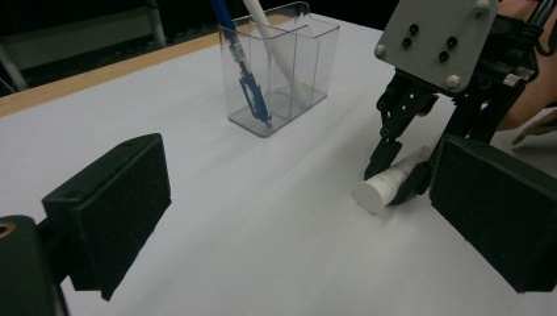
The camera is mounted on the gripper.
Operator: Between the surface at (x=288, y=104) and the tube located at (x=386, y=184), which is at greater depth?
Robot: I think the surface at (x=288, y=104).
Operator: Between the surface at (x=417, y=136) and the surface at (x=61, y=50), which is at greater depth?
Robot: I think the surface at (x=61, y=50).
Operator: Between the surface at (x=535, y=242) and the surface at (x=503, y=45), which is at greater depth?
Robot: I think the surface at (x=503, y=45).
